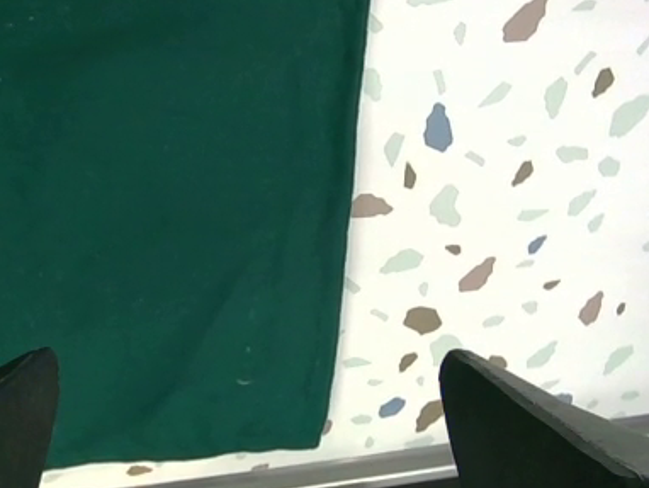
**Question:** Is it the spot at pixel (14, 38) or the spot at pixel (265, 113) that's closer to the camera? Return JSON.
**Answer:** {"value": "spot at pixel (14, 38)"}

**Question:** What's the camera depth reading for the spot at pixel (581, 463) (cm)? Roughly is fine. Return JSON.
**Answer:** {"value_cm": 9}

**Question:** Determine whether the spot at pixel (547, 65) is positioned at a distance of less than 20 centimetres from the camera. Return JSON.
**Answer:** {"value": false}

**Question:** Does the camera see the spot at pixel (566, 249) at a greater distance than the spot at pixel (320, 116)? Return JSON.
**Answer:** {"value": true}

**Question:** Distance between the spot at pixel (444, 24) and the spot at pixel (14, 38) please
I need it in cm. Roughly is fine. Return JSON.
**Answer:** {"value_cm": 16}

